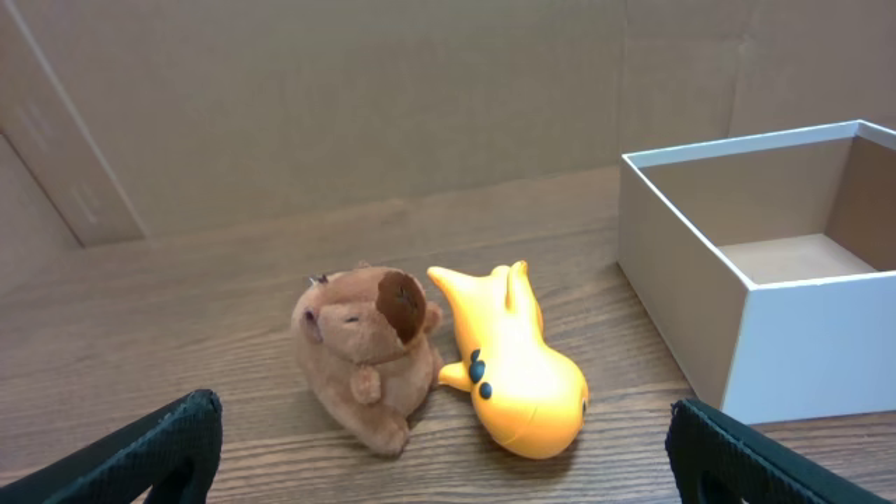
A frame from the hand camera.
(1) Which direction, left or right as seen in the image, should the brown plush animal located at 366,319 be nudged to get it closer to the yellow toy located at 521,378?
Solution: Right
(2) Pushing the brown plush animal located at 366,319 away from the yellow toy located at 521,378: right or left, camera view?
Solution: Left
